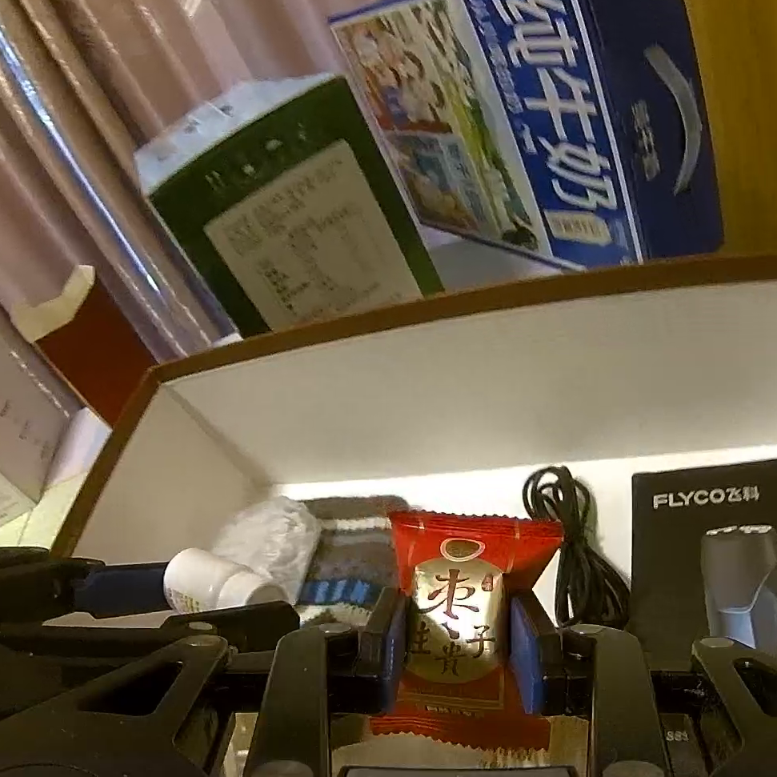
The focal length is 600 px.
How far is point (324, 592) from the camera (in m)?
0.28
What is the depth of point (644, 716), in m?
0.07
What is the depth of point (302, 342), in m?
0.27
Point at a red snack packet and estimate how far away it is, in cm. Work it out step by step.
Position in the image: (460, 569)
Edge pixels: (459, 744), (474, 516)
Size in pixels = sqrt((474 - 459)**2 + (744 - 516)**2) = 228 px
True size ~ 5.9 cm
Distance from the camera = focal length * true size / size in pixels = 600 * 5.9 / 228 = 15.5 cm
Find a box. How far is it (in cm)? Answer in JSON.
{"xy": [274, 186], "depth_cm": 28.8}
